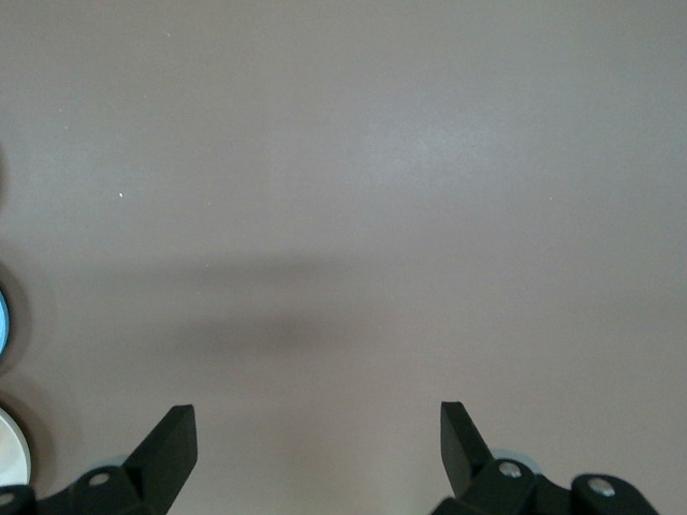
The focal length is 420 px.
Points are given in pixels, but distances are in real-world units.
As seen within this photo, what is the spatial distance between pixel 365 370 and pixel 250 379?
0.16 m

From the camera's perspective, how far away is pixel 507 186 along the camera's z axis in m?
0.54

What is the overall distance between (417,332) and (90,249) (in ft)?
1.51

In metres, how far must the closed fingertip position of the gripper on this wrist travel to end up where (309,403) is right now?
0.45

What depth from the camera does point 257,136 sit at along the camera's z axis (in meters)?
0.54

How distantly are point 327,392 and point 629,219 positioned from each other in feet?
1.53

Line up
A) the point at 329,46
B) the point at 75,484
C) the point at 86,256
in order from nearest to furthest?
the point at 75,484 → the point at 329,46 → the point at 86,256

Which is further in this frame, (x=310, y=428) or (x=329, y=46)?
(x=310, y=428)

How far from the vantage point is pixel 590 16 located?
19.96 inches

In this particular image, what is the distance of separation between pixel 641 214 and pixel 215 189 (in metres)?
0.56

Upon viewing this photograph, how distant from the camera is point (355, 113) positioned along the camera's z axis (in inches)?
20.83

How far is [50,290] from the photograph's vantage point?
0.57 metres

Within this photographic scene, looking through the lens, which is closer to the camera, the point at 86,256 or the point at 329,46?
the point at 329,46

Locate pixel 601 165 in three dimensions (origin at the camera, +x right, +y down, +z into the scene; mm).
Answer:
(330, -121, 532)

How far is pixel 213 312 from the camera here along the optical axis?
57.1 centimetres

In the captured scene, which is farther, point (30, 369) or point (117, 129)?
point (30, 369)

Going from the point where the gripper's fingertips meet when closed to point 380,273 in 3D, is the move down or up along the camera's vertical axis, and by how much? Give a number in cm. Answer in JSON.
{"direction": "up", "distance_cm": 4.1}

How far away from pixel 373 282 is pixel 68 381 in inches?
18.06

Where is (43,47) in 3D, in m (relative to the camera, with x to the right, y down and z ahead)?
(-0.386, -0.270, 0.525)

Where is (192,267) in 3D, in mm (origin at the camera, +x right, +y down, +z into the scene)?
(-208, 12, 562)

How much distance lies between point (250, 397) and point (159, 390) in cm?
13.1

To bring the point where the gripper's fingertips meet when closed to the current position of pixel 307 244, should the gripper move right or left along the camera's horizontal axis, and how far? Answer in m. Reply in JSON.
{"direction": "left", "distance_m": 0.041}

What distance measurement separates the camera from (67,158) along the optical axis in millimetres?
544

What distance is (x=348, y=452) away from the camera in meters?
0.60

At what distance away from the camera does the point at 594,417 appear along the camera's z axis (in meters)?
0.58

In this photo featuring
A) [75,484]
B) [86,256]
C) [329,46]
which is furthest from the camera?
[86,256]

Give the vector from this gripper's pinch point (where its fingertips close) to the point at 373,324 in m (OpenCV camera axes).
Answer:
(0.047, 0.030, 0.405)
